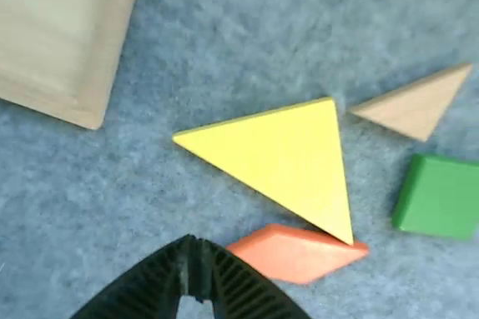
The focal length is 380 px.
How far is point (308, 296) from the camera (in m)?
0.20
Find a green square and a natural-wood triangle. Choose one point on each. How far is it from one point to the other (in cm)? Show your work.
Green square: pixel (439, 196), depth ≈ 16.4 cm
Natural-wood triangle: pixel (414, 105), depth ≈ 15.0 cm
Offset across the image ≈ 4.1 cm
Depth offset = 16.4 - 15.0 = 1.4 cm
Total distance = sqrt(offset across the image^2 + depth offset^2) = sqrt(4.1^2 + 1.4^2) = 4.3 cm
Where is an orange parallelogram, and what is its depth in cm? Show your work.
Pixel: (295, 254)
Edge pixels: (232, 243), (347, 265)
Size in the image = sqrt((347 - 232)^2 + (265 - 243)^2) = 117 px
Physical size ≈ 5.5 cm
Depth = focal length * physical size / size in the image = 380 * 5.5 / 117 = 17.9 cm
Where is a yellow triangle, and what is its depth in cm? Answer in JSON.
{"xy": [283, 164], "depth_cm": 16.0}
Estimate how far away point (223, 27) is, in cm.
14.9
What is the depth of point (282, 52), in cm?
15.3
